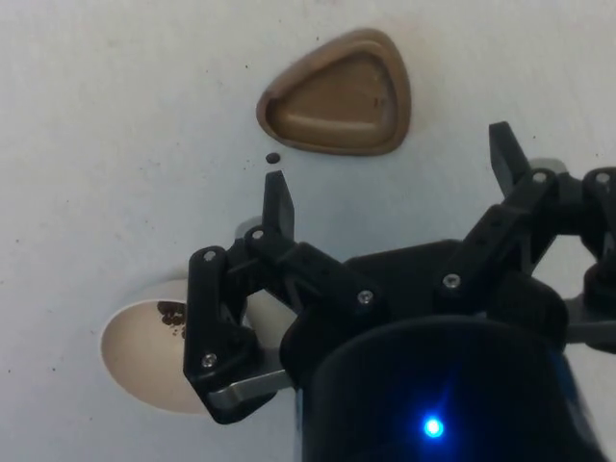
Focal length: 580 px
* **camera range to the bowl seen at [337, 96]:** 37cm
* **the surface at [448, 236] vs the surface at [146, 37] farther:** the surface at [448, 236]
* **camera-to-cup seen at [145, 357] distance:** 48cm
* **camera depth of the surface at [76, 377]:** 54cm
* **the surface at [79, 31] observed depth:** 37cm
